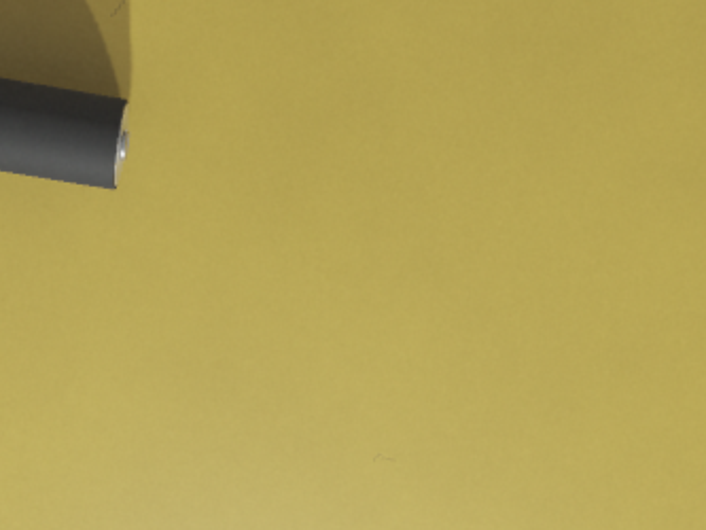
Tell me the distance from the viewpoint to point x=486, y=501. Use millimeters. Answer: About 261 millimeters from the camera.
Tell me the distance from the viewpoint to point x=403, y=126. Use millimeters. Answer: About 236 millimeters from the camera.
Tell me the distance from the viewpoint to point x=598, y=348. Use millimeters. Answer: About 255 millimeters from the camera.
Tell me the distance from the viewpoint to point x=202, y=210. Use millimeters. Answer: About 234 millimeters from the camera.
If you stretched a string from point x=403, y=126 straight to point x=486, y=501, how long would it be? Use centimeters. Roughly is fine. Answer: About 11 centimeters, straight-line.
